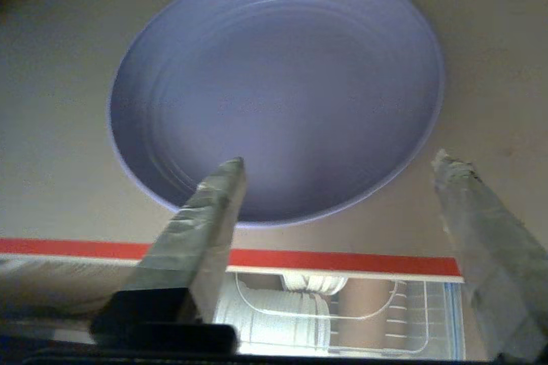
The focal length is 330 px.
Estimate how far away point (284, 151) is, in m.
0.20
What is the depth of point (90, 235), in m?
0.19
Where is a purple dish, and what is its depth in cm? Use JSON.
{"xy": [293, 84], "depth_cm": 22.5}
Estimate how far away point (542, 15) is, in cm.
22.7
